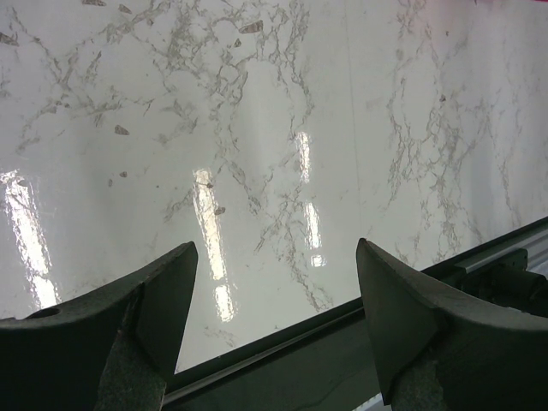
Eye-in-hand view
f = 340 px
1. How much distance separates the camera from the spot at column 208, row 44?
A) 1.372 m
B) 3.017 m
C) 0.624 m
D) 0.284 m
D) 0.284 m
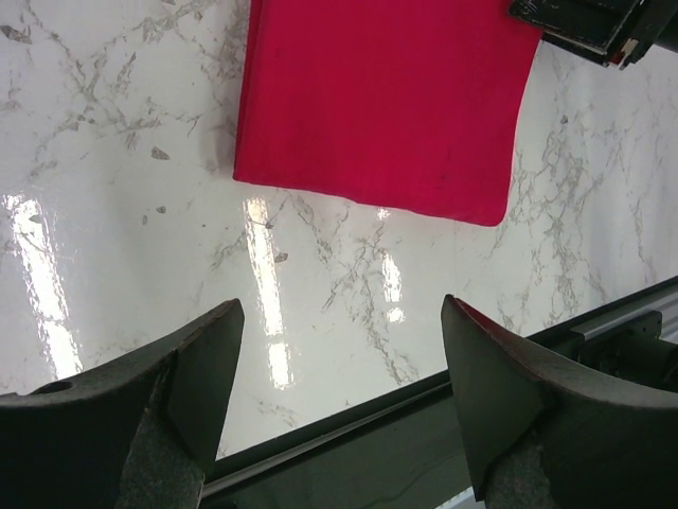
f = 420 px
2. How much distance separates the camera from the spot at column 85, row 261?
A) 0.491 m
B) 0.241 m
B) 0.241 m
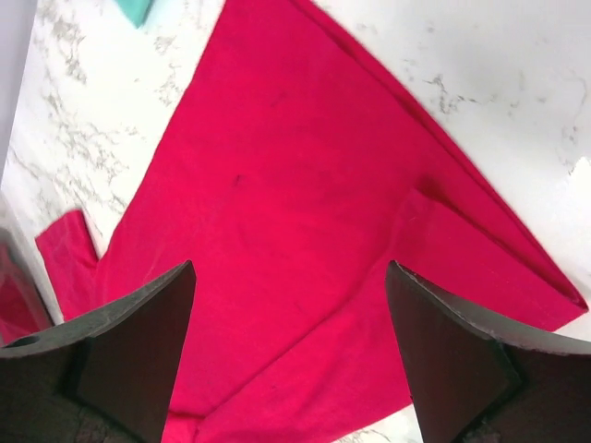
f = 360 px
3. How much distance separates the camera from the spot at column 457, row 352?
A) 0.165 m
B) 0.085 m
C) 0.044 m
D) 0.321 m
B) 0.085 m
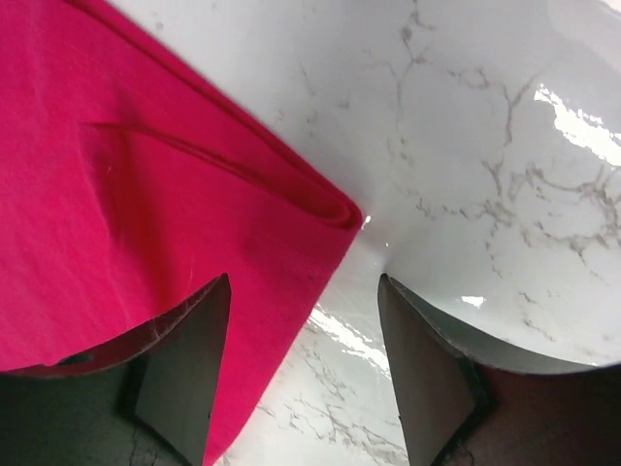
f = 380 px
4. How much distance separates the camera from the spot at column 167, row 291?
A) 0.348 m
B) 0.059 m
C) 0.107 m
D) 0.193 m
D) 0.193 m
